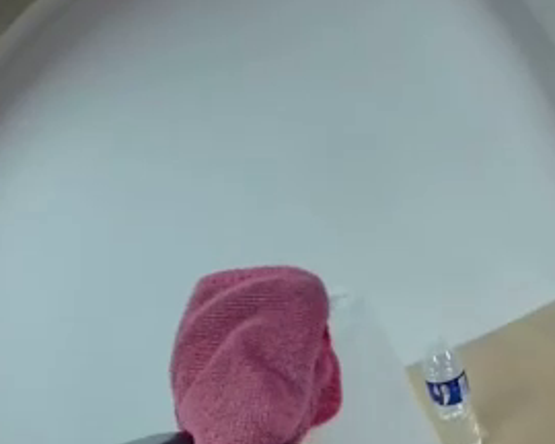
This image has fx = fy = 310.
Of point (510,212) and point (107,360), which has the smaller depth?
Point (510,212) is in front.
Of point (95,27) and point (163,305), which has the smaller depth?
Point (163,305) is in front.
How far does point (27,319) lie from the point of view of this shot?
About 1010 millimeters from the camera.
If I'm looking through this camera, how far away is point (194,255)?
Somewhere near 927 millimeters.
Say the depth of point (42,305).
That's 1004 millimeters.
Distance between point (510,212) and point (95,27) please
About 1630 millimeters.
